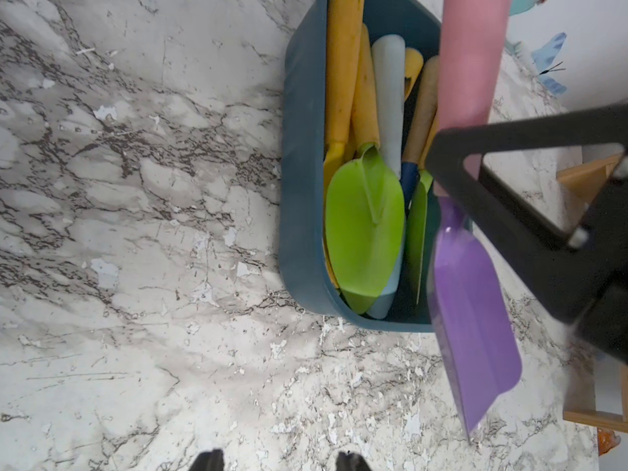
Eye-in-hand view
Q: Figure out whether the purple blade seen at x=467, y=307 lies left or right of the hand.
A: That's right.
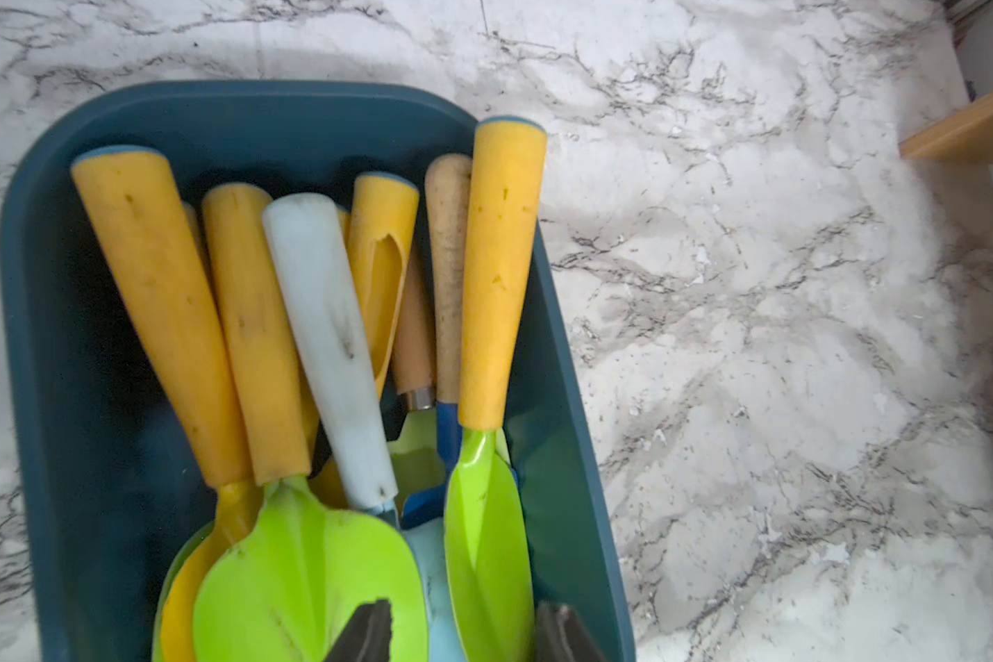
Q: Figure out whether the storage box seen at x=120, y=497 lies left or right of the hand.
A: That's left.
